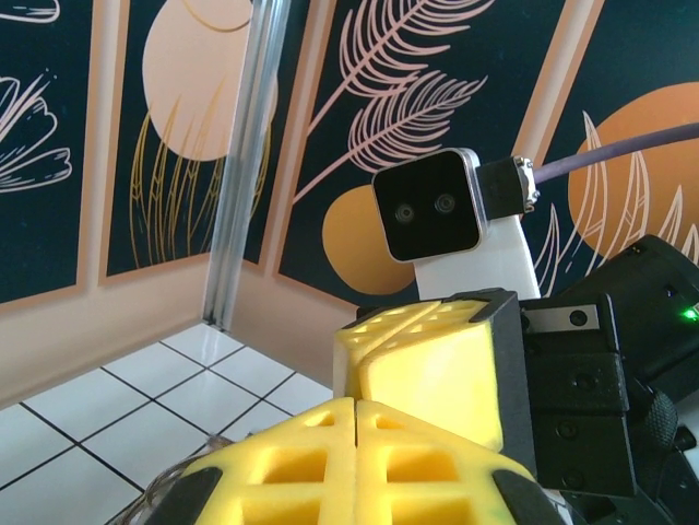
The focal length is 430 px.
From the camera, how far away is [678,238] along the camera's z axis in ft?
1.74

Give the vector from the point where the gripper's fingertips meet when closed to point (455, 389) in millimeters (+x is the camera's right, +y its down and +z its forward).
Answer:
(25, -3, 13)

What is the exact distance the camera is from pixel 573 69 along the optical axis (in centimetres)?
53.6

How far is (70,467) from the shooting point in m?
0.43

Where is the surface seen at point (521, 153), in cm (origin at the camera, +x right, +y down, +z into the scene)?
(23.5, -15.0, 57.9)

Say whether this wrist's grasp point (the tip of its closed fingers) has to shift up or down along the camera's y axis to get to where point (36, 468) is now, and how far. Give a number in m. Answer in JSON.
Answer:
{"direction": "down", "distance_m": 0.166}

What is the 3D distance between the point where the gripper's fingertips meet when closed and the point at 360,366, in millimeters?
13

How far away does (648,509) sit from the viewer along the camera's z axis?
19.7 cm

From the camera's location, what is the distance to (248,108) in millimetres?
701

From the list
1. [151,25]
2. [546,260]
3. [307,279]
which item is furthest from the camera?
[307,279]

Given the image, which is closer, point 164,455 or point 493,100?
point 164,455

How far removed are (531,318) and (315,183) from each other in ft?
1.90

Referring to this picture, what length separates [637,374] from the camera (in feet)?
0.65

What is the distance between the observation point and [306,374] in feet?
2.27

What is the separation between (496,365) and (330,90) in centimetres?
63.3

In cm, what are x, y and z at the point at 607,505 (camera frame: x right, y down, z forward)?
(12.5, 11.5, 20.5)

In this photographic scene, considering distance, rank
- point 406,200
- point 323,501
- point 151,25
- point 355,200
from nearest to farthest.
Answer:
point 323,501 < point 406,200 < point 151,25 < point 355,200

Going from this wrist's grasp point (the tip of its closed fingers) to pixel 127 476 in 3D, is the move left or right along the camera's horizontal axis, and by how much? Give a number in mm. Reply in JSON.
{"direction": "left", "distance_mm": 226}

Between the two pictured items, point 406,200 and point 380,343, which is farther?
point 406,200

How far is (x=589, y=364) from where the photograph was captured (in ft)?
0.48

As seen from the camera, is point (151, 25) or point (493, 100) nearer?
point (151, 25)

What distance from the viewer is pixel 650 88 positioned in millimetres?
509

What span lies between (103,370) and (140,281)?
5.32 inches

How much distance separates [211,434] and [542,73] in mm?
613

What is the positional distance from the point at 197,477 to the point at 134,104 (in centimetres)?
57.3

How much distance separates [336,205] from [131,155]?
30.4 cm

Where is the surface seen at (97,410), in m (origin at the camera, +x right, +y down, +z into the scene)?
(-0.297, 0.173, 0.508)
